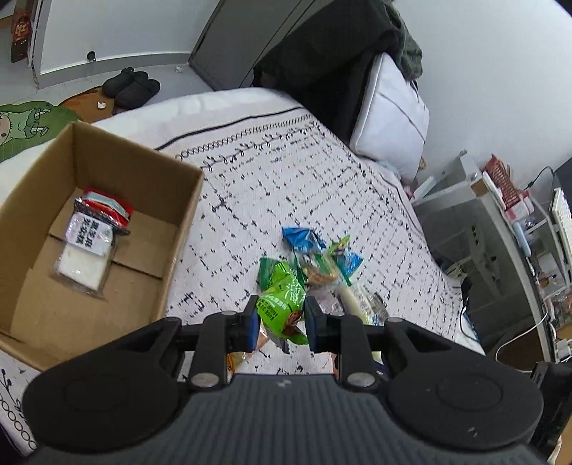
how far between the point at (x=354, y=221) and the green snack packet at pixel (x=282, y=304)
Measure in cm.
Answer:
37.4
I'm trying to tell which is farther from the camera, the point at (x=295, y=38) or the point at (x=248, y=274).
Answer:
point at (x=295, y=38)
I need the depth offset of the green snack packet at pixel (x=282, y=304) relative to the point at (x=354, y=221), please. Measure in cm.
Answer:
-34.3
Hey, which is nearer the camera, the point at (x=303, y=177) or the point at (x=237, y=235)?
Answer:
point at (x=237, y=235)
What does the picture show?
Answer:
A black gripper holds a green item over a white, dark-patterned surface with a few colourful packets on it and a cardboard box to the left.
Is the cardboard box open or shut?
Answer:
Open
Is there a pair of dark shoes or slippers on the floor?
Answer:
Yes
